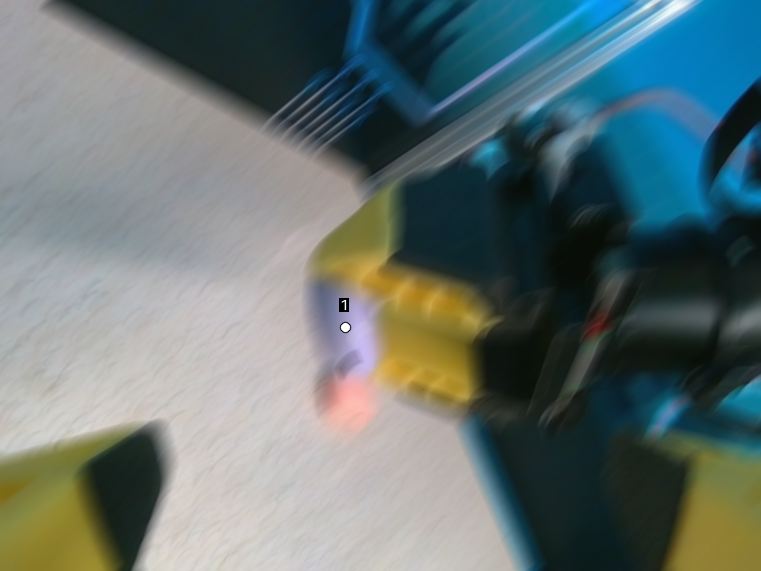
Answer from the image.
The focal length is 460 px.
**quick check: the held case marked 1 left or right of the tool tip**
left

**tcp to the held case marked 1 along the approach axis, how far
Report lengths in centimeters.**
6.7

